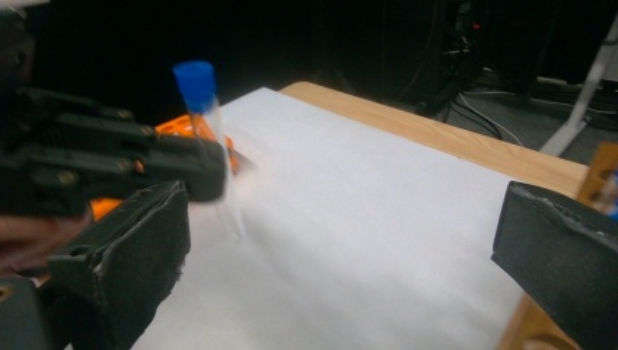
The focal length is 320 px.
**Question:** In this picture, how far from the camera is the blue cap? Answer in inches.
**Answer:** 5.6

**Question:** How wide does the blue cap measure? Answer in inches.
**Answer:** 0.6

